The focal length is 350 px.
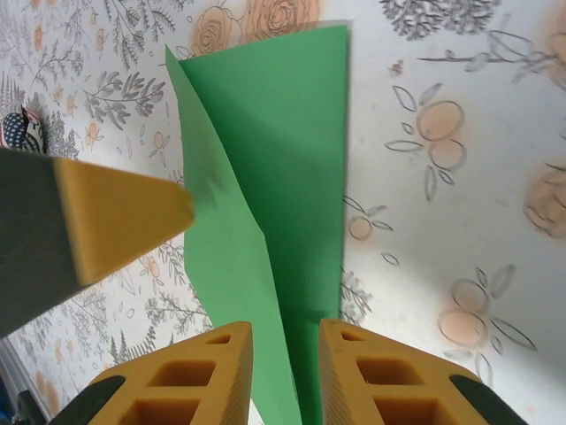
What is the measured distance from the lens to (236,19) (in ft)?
0.498

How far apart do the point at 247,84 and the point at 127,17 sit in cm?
12.4

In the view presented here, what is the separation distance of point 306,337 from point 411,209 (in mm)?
65

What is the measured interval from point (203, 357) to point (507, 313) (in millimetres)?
81

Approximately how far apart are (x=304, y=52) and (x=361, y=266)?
80 millimetres

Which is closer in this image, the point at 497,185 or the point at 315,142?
the point at 497,185

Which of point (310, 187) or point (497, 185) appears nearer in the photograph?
point (497, 185)

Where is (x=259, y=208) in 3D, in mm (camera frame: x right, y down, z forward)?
(-10, -1, 146)

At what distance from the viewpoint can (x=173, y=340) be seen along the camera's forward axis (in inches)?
8.07

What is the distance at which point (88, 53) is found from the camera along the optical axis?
24.9 cm

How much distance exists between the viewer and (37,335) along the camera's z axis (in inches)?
15.28

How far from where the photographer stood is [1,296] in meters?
0.088

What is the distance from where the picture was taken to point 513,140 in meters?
0.091

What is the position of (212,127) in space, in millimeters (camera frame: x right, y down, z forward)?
(-30, -36, 149)

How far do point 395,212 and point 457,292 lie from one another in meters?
0.030

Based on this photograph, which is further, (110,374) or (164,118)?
(164,118)

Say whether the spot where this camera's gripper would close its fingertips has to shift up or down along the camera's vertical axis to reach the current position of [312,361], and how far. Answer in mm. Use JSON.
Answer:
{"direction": "down", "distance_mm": 24}

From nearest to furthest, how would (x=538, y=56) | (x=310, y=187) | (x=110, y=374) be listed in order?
1. (x=110, y=374)
2. (x=538, y=56)
3. (x=310, y=187)

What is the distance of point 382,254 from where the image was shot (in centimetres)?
11.7

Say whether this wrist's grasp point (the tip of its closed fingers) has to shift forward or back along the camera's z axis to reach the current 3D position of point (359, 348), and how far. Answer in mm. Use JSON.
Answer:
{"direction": "back", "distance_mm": 19}

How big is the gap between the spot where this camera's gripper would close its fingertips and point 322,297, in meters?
0.041

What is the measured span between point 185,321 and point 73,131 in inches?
7.42

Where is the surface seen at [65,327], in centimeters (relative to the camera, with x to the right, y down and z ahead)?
(-20.8, 10.9, 32.7)

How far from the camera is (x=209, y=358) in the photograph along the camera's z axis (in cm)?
7.2

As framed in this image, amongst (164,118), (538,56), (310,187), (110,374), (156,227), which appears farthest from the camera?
(164,118)

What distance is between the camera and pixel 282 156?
136 millimetres

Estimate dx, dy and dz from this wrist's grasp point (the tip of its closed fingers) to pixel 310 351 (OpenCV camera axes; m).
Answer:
(0.010, 0.020, 0.043)
